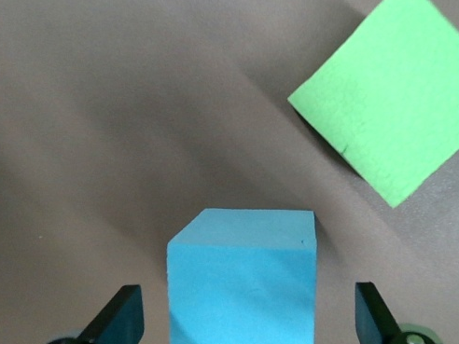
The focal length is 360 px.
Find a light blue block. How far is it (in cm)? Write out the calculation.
Position in the image: (241, 264)
Opposite edges: (169, 294), (314, 294)
Apparent span = 314 - 169 = 145 px
Physical span ≈ 5.7 cm
Depth = focal length × physical span / apparent span = 360 × 5.7 / 145 = 14.2 cm
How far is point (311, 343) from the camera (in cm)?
14.0
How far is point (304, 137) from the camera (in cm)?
19.2
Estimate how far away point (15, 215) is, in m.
0.212
